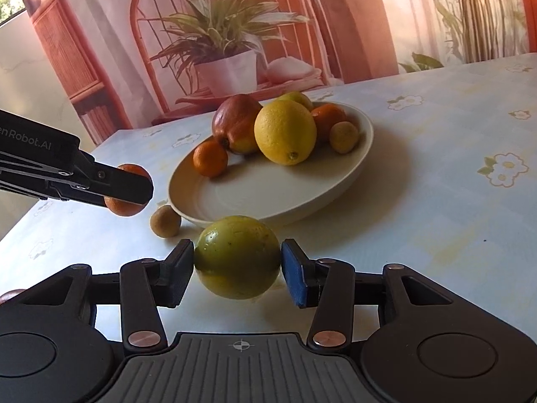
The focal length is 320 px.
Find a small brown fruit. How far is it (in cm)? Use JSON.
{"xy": [165, 221], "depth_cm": 26.3}
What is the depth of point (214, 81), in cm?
64.0
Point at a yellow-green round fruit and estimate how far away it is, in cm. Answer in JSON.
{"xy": [237, 258], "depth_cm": 12.9}
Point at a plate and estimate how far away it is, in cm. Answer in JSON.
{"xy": [252, 190], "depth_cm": 27.9}
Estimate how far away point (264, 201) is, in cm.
26.0
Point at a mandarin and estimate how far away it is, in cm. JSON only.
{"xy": [128, 209], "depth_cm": 20.2}
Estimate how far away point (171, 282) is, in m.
0.10
